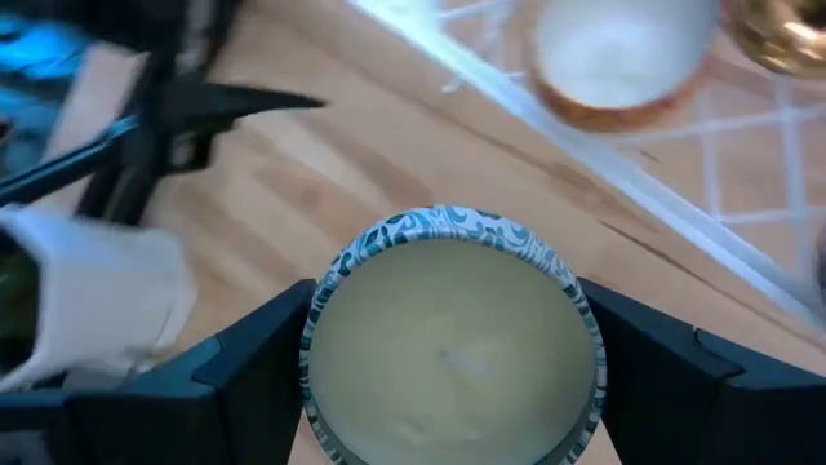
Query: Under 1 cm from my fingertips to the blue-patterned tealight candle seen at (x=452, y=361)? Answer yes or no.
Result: no
